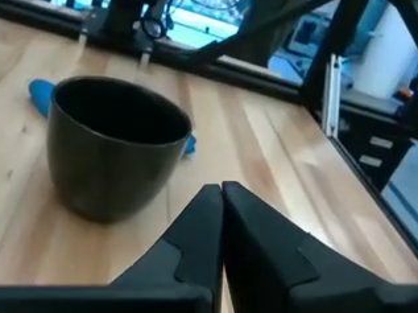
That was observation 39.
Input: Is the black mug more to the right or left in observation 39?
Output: Left
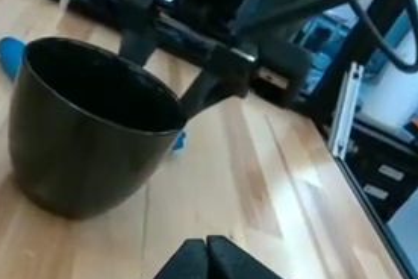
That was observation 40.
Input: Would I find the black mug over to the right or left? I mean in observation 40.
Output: Left
